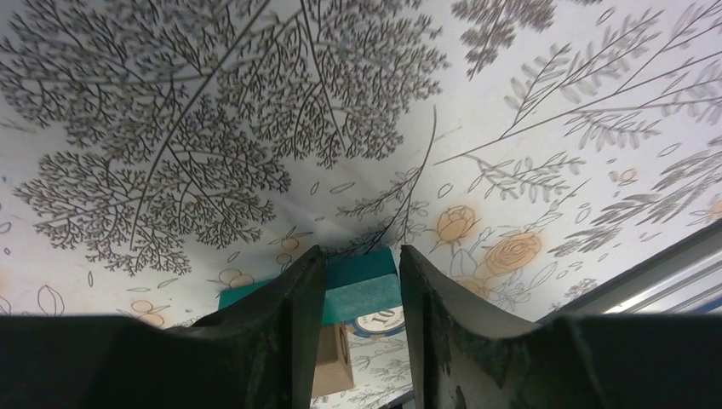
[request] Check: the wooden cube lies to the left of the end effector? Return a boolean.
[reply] True
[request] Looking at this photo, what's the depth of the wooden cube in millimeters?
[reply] 169 mm.
